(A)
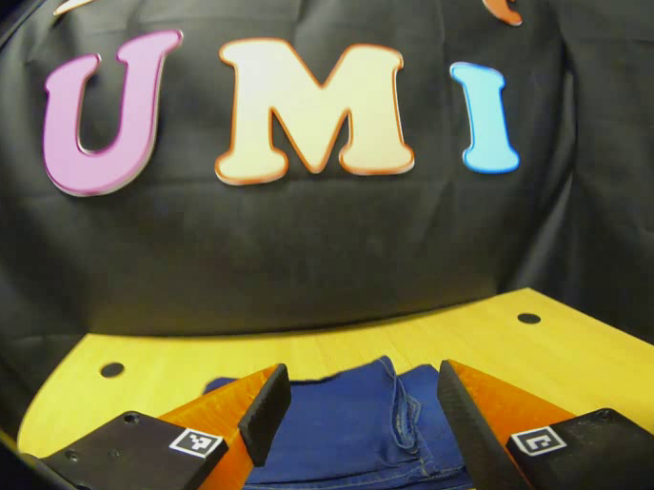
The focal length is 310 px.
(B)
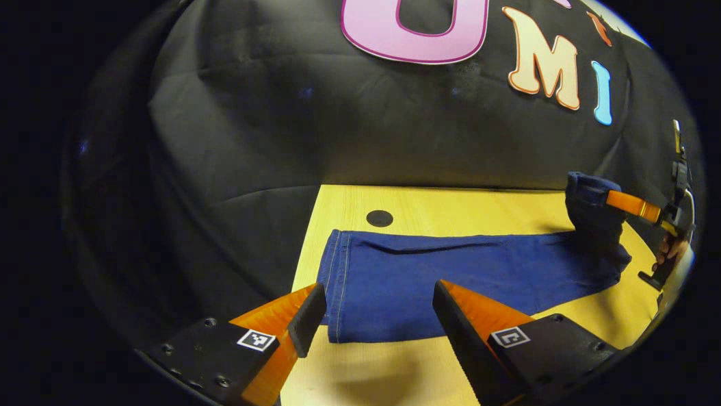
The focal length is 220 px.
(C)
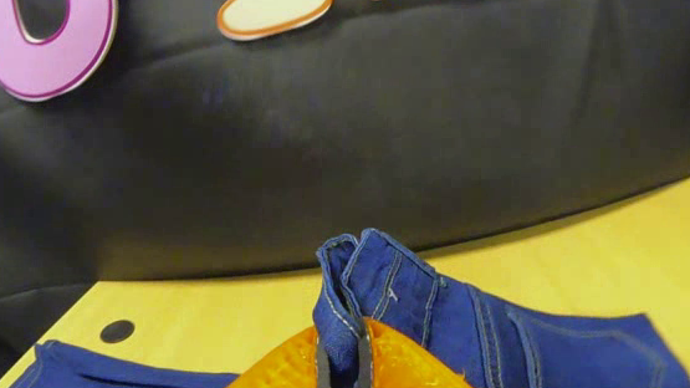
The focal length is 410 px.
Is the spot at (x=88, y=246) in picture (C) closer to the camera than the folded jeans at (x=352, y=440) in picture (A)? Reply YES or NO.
NO
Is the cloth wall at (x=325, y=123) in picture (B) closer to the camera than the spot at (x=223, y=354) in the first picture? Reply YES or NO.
YES
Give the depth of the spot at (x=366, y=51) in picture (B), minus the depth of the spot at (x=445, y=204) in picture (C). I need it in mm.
-161
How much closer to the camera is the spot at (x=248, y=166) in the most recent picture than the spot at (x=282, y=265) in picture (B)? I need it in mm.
218
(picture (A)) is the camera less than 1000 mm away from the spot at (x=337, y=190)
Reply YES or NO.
YES
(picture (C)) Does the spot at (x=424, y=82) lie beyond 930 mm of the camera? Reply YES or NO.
NO
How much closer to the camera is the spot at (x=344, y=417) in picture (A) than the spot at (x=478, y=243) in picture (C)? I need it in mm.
156
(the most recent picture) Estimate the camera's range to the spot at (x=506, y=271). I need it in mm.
414
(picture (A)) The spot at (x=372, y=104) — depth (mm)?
472
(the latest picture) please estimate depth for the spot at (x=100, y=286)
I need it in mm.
533
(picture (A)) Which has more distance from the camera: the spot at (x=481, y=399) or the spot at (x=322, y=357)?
spot at (x=322, y=357)
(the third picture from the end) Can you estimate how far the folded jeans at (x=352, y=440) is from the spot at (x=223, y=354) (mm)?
305
